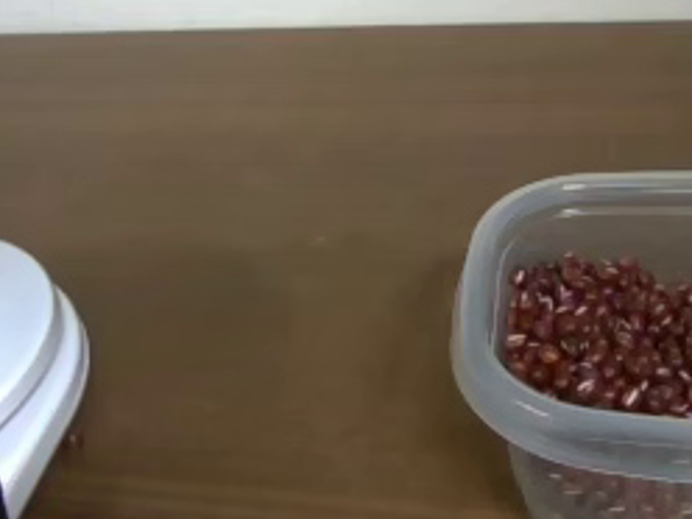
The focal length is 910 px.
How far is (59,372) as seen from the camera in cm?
33.1

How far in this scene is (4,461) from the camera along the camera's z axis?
0.989 ft

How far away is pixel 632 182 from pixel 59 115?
0.372 m

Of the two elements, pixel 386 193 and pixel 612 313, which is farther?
pixel 386 193

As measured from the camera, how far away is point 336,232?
41.8 cm

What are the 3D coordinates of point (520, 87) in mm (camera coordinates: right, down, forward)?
(102, -100, 513)

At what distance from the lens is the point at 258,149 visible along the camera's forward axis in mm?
491

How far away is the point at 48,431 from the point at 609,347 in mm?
186

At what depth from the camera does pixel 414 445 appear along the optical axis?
0.313 meters

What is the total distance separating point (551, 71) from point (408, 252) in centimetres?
19.2

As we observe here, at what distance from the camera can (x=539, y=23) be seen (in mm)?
585

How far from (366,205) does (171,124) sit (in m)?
0.151

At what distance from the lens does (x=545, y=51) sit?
0.548 m

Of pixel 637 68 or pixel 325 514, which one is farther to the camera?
pixel 637 68

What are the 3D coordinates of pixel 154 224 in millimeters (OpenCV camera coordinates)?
(-89, -17, 444)

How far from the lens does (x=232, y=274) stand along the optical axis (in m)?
0.403

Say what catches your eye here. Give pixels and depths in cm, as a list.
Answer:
- white scale [18, 375]: 31.4 cm

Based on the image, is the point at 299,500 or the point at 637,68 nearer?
the point at 299,500
